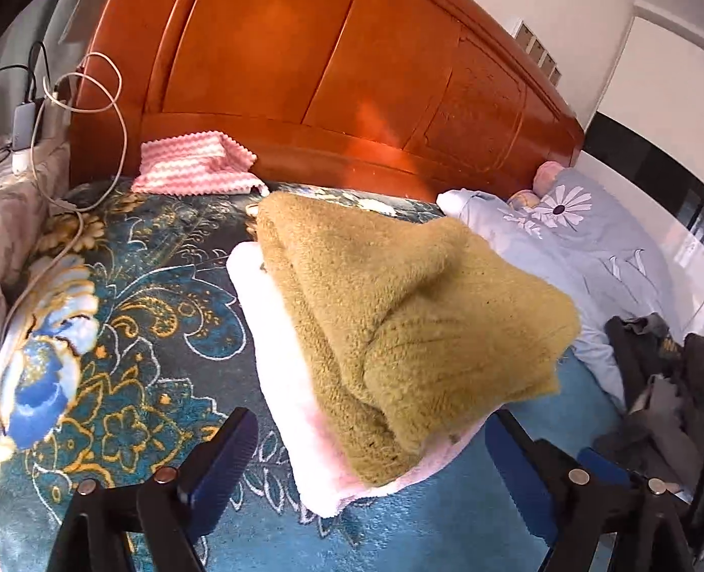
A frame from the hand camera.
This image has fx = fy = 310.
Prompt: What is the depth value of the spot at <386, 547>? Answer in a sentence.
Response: The camera depth at the spot at <386, 547> is 0.142 m.

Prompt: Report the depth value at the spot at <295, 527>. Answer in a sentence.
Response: The spot at <295, 527> appears at a camera distance of 0.139 m.

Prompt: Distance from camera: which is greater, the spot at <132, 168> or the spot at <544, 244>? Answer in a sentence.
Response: Looking at the spot at <132, 168> and the spot at <544, 244>, the one further back is the spot at <544, 244>.

